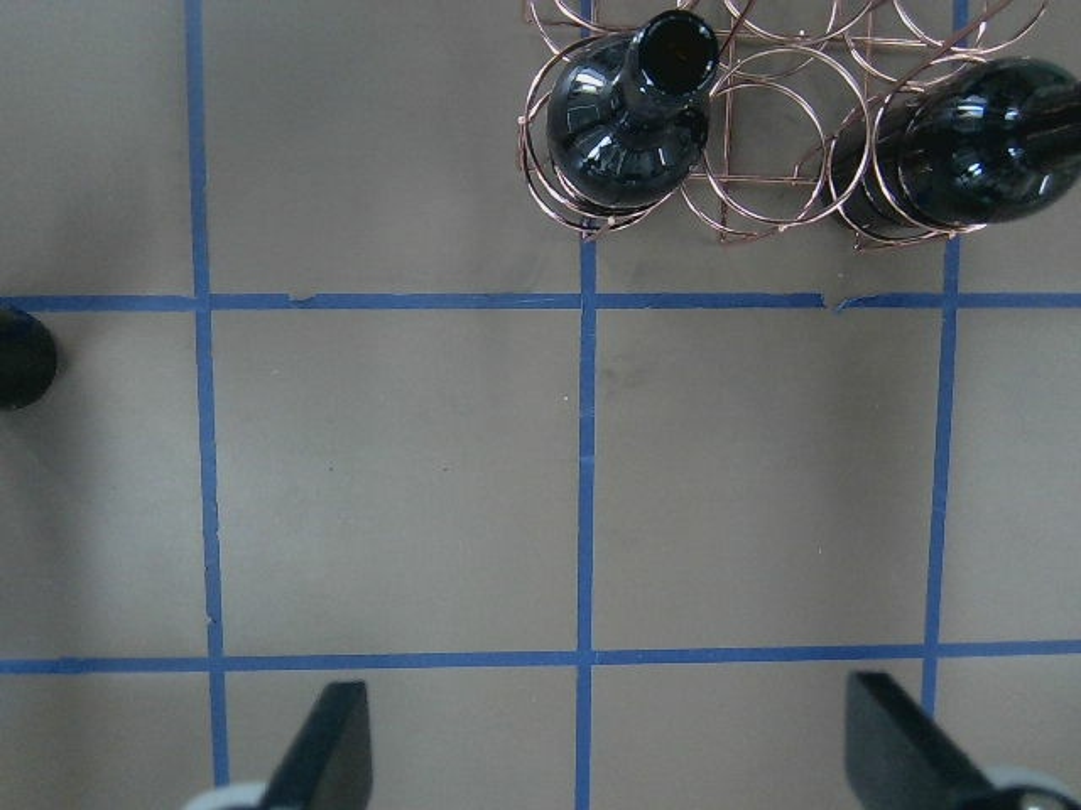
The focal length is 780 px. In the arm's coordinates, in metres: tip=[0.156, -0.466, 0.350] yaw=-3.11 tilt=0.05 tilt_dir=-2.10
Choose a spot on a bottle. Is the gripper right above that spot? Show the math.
Bottle: pixel (659, 76)
Going straight down, the gripper lands at: (550, 467)
Error right in the image ≈ 0.029 m
Error up in the image ≈ 0.157 m
Image right, in the arm's axes = (cos(yaw), sin(yaw)) = (cos(-3.11), sin(-3.11)) = (-1.000, -0.032)
Image up, in the arm's axes = (-sin(yaw), cos(yaw)) = (0.032, -1.000)
Move = error right × image right + error up × image up = 0.029 × (-1.000, -0.032) + 0.157 × (0.032, -1.000) = (-0.024, -0.158) m
Goal = tip + move = (0.156, -0.466) + (-0.024, -0.158) = (0.132, -0.624) m
Length of the move = √((-0.024)² + (-0.158)²) = 0.160 m
Lined up (within 0.02 m)? 0.160 ≥ 0.02, so no
